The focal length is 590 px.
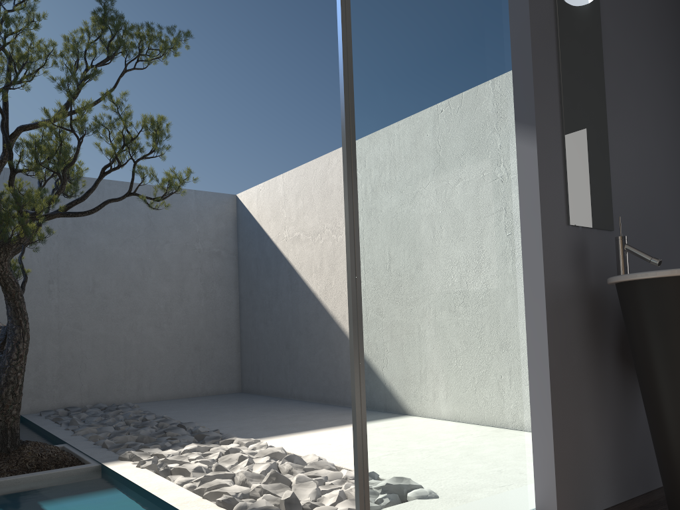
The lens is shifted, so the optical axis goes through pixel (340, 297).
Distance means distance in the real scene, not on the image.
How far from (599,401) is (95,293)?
607 cm

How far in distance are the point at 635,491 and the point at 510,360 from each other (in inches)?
37.3

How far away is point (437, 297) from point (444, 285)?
0.19ft

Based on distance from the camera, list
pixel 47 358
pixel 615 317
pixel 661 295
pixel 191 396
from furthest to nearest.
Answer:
1. pixel 191 396
2. pixel 47 358
3. pixel 615 317
4. pixel 661 295

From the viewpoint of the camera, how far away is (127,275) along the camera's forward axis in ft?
23.9

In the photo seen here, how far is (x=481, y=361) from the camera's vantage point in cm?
227

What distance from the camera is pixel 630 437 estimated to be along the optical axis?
267 centimetres

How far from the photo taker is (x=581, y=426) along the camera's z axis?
244 cm

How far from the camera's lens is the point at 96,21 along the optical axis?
3857 millimetres

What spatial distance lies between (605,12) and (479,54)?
885mm

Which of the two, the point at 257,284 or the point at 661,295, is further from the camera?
the point at 257,284

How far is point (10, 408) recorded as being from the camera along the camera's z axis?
3.79 meters

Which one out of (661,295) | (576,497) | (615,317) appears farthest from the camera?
(615,317)

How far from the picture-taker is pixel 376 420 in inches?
76.6

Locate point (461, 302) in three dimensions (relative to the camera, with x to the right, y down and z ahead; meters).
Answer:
(0.46, 0.02, 2.23)

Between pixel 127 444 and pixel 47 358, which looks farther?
pixel 47 358

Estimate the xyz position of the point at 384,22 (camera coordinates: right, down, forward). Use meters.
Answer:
(0.16, -0.97, 2.08)

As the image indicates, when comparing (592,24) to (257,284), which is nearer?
(592,24)

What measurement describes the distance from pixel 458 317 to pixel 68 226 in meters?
6.01

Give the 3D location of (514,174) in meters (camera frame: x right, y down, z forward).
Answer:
(0.74, -0.52, 2.48)

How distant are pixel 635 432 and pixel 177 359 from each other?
5983 millimetres

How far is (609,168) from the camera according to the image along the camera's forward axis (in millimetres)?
2697

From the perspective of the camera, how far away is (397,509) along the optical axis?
6.47 feet
